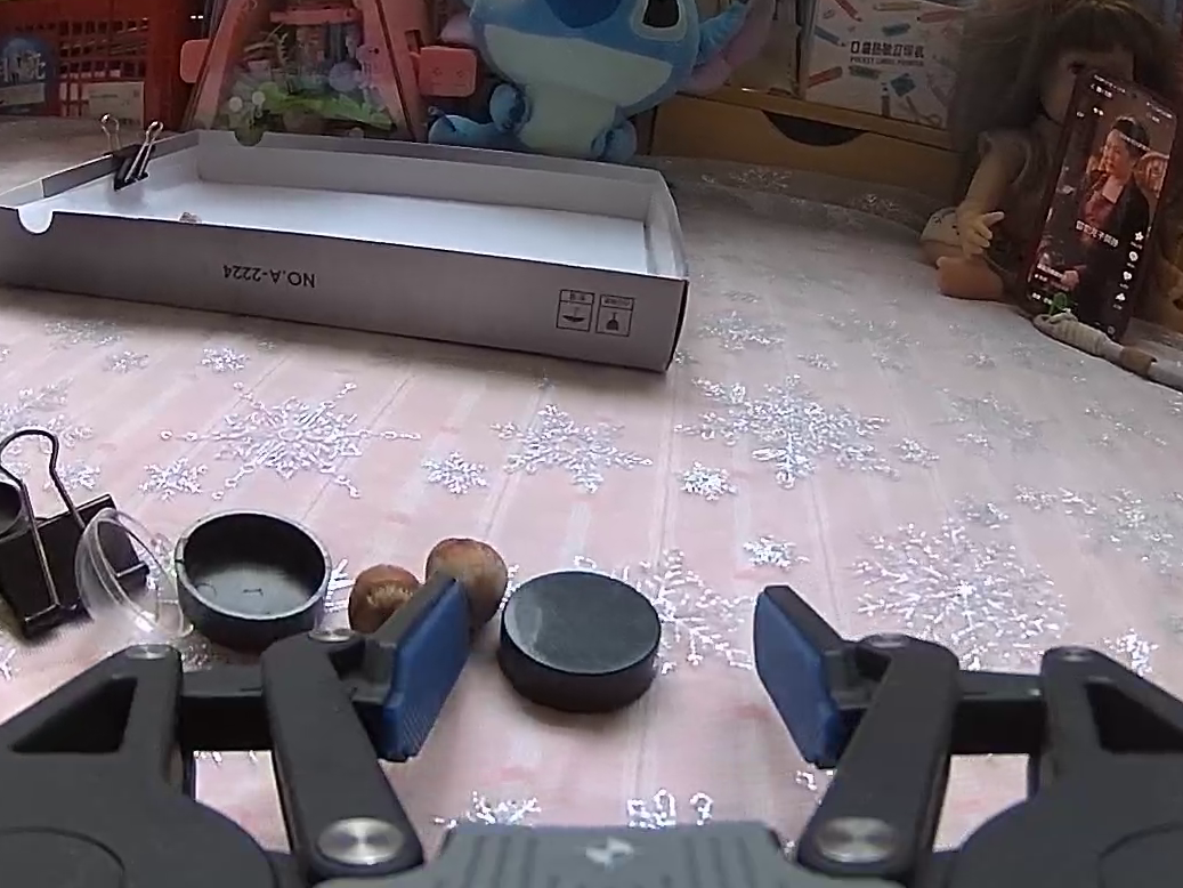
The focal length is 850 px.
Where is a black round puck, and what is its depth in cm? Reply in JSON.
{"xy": [581, 636], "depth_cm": 16.7}
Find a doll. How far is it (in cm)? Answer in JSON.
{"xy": [1037, 33], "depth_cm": 47.3}
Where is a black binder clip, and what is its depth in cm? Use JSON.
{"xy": [37, 559], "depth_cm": 14.9}
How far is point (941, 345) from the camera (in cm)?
39.3
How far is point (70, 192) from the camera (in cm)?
35.8
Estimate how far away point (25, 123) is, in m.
0.57
